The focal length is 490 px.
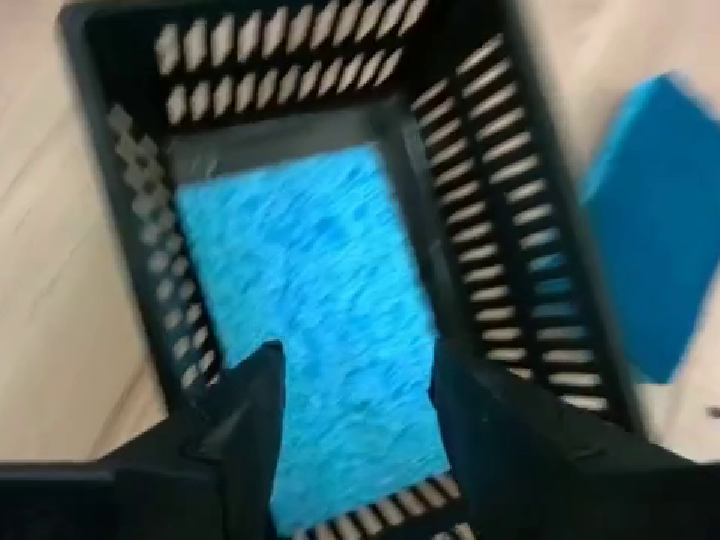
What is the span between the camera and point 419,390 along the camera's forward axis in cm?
14.9

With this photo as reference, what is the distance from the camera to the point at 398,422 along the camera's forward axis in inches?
5.71

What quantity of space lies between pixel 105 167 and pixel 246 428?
0.190ft

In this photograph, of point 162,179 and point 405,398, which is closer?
point 162,179

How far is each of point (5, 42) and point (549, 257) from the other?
0.548 feet

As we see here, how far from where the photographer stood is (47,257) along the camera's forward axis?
0.131m

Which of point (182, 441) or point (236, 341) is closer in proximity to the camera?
point (182, 441)

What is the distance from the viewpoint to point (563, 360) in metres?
0.143

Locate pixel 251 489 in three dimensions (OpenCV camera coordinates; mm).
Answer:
(-16, 33, 71)

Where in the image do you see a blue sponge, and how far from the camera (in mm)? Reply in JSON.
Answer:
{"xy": [312, 293], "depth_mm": 139}

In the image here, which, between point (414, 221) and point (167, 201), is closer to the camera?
point (167, 201)

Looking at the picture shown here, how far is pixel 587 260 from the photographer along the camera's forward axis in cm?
13.2

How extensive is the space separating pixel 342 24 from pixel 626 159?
0.399 ft

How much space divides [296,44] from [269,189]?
0.133 feet

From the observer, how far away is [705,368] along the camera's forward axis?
0.677 feet

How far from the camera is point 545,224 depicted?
0.138 meters

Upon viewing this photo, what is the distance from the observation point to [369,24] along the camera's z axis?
0.133 metres

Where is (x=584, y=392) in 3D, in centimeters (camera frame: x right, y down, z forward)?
(6.2, 3.4, 14.1)
